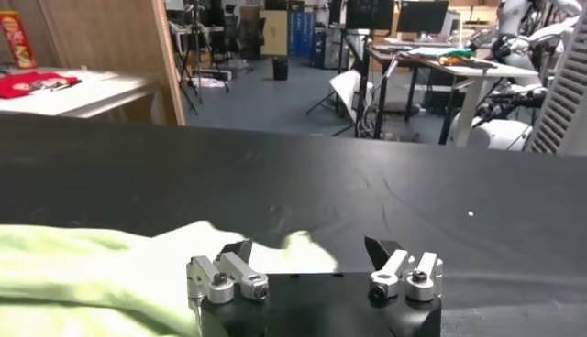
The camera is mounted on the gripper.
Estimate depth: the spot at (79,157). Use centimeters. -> From where the picture was taken, the spot at (79,157) is about 49.3 cm away.
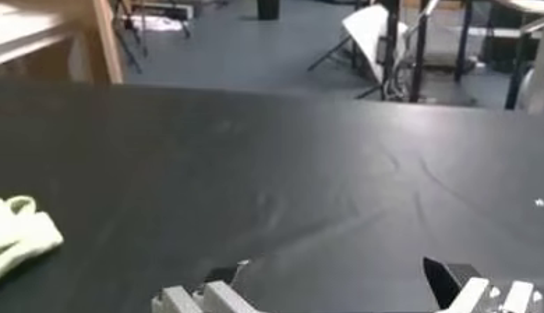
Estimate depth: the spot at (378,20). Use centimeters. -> From where the picture was taken, the spot at (378,20) is about 324.7 cm away.
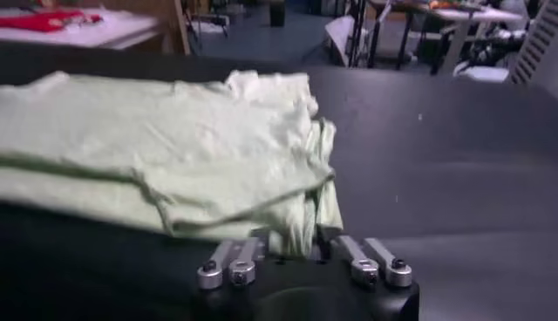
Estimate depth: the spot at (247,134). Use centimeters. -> From where the picture was taken, the spot at (247,134) is about 38.8 cm away.
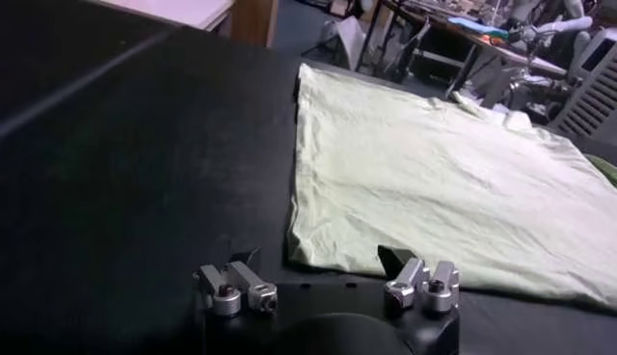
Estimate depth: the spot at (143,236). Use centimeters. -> From where the picture was taken, the spot at (143,236) is about 22.3 cm away.
